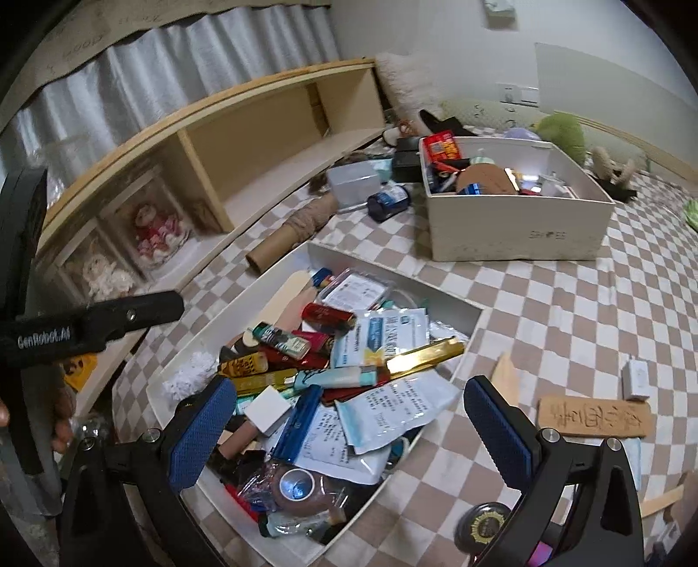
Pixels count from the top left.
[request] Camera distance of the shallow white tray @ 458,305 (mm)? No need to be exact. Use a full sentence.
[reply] The shallow white tray @ 458,305 sits 279mm from the camera.
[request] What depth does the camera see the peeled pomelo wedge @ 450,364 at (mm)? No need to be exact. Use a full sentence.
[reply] I can't tell, because I don't see any peeled pomelo wedge.
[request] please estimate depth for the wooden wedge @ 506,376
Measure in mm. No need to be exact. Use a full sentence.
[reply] The camera depth at the wooden wedge @ 506,376 is 231mm.
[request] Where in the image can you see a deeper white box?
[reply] 519,227
